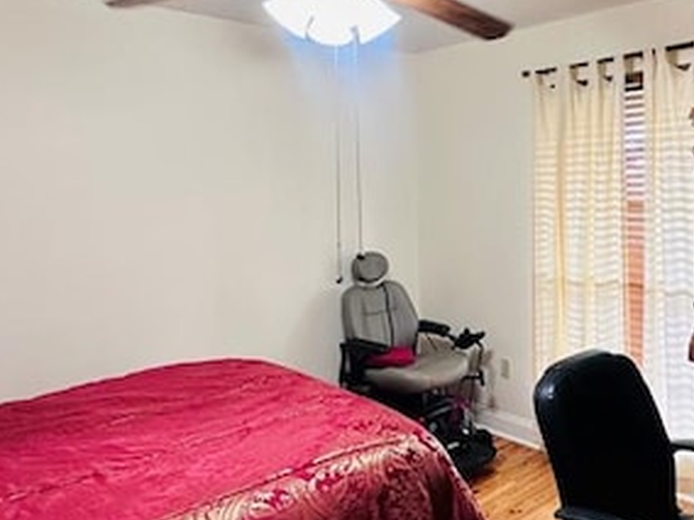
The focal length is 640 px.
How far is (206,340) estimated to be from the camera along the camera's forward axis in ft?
12.1

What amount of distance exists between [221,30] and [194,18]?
5.8 inches

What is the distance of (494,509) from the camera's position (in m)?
3.03

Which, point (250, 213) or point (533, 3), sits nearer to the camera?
point (533, 3)

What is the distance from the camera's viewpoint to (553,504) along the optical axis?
2999 mm

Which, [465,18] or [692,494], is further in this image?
[692,494]

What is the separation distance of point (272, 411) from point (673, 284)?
1858 mm

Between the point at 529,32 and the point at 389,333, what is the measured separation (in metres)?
1.93

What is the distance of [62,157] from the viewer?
10.7ft

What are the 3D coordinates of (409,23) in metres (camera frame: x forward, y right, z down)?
(3.46, 0.35, -1.32)

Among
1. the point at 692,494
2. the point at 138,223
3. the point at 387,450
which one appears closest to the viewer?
the point at 387,450

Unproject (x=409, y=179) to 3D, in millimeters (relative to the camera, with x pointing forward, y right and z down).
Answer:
(4295, 442, -547)

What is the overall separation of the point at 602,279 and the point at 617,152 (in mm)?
670

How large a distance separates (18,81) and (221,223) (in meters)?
1.10

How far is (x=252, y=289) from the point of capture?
380 cm

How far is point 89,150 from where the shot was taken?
10.9 ft

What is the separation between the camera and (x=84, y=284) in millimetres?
3367

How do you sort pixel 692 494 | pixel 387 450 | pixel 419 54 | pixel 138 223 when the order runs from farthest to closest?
pixel 419 54
pixel 138 223
pixel 692 494
pixel 387 450

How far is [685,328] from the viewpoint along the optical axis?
2795 millimetres

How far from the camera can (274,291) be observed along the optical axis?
3.86 meters

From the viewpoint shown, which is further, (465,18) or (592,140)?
(592,140)

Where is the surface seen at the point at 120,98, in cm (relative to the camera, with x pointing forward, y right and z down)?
(338, -105, -80)

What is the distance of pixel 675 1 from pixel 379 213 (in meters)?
2.20
